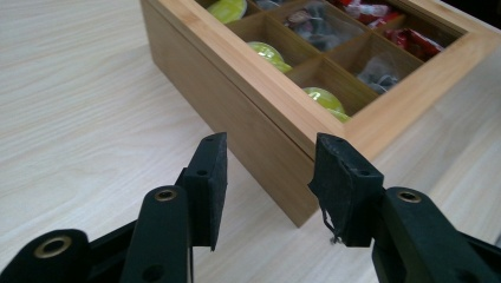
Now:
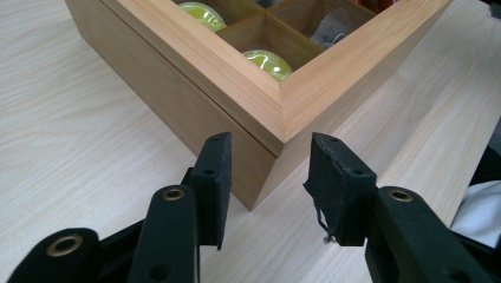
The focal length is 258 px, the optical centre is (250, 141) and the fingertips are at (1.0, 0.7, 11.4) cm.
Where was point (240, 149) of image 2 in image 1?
[296, 167]
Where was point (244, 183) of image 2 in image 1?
[297, 202]
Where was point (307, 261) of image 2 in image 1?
[349, 277]
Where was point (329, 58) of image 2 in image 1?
[383, 104]
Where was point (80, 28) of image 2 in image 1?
[154, 55]
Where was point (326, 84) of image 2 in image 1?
[381, 127]
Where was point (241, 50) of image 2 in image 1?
[301, 86]
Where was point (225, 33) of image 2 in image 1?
[290, 74]
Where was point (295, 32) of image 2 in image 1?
[347, 73]
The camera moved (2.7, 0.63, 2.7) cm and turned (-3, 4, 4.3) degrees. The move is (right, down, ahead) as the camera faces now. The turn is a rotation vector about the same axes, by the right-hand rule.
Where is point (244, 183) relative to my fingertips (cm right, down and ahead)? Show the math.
In image 1: (297, 202)
Lens distortion: small
Corrected for the turn = (297, 202) rotated by (3, -4, -4.3) degrees = (282, 184)
Shift in x = 282 - 244 = 38 px
Pixels from centre = 282 - 250 = 32 px
Depth = (focal length * move right - pixels from centre * move ahead) / shift = (258 * 2.7 - 32 * 2.7) / 38 = (696.6 - 86.4) / 38 = 610.2 / 38 = 16.1 cm
Right of the camera = (x - centre x) * depth / focal length = (244 - 250) * 16.1 / 258 = -0.4 cm
Down from the camera = (y - centre y) * depth / focal length = (183 - 141) * 16.1 / 258 = 2.6 cm
Offset = (right, down, depth) - fingertips = (-0.4, 2.6, 16.1) - (1.0, 0.7, 11.4) = (-1.4, 1.9, 4.7) cm
If I closed now, would that point be between the fingertips? no
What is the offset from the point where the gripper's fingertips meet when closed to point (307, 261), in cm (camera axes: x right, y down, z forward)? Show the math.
In image 1: (349, 277)
Lens distortion: small
Corrected for the turn = (349, 277) rotated by (3, -4, -4.3) degrees = (336, 250)
Shift in x = 336 - 307 = 29 px
Pixels from centre = 336 - 250 = 86 px
Depth = (focal length * move right - pixels from centre * move ahead) / shift = (258 * 2.7 - 86 * 2.7) / 29 = (696.6 - 232.2) / 29 = 464.4 / 29 = 16.0 cm
Right of the camera = (x - centre x) * depth / focal length = (307 - 250) * 16.0 / 258 = 3.5 cm
Down from the camera = (y - centre y) * depth / focal length = (261 - 141) * 16.0 / 258 = 7.4 cm
Offset = (right, down, depth) - fingertips = (3.5, 7.4, 16.0) - (1.0, 0.7, 11.4) = (2.5, 6.7, 4.6) cm
If I closed now, would that point be between the fingertips? no
